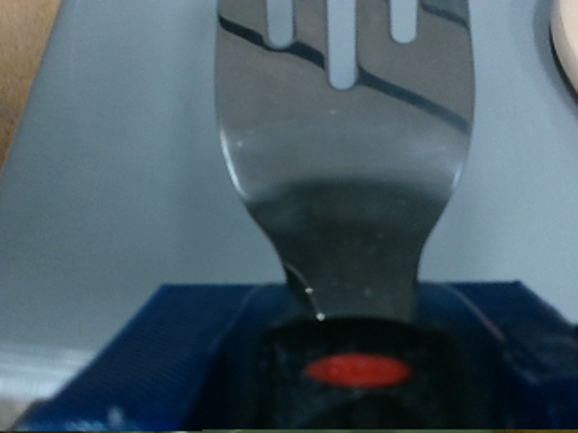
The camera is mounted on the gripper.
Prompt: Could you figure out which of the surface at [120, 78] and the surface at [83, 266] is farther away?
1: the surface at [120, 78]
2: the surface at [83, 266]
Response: 1

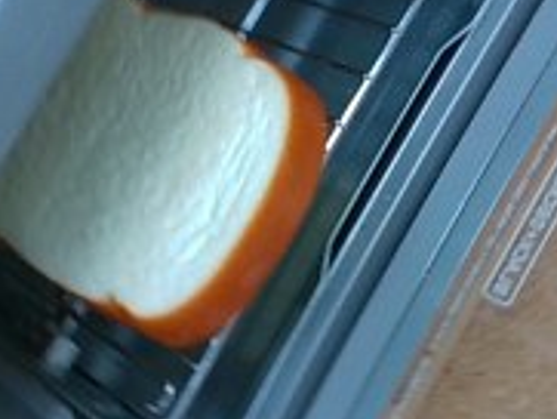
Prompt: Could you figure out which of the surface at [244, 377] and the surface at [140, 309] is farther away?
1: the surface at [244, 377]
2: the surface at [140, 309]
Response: 1

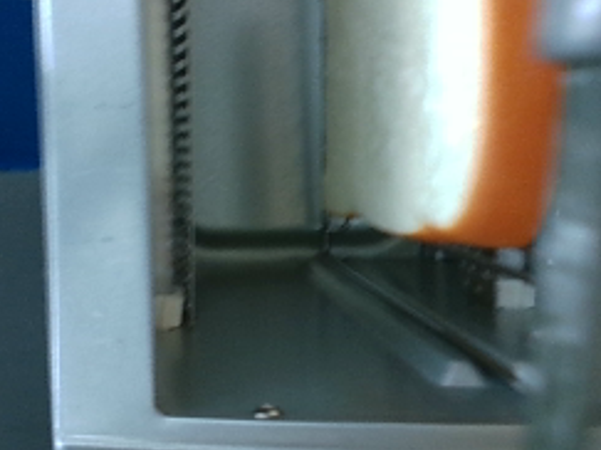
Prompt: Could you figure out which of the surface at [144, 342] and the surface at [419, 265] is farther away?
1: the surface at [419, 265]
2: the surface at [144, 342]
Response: 1

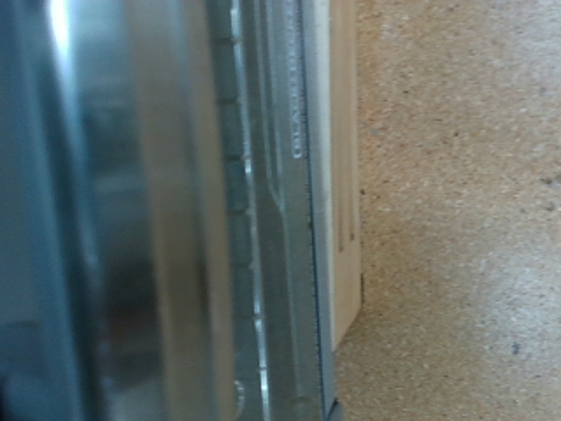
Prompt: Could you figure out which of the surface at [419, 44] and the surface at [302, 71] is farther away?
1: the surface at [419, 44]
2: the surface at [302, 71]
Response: 1

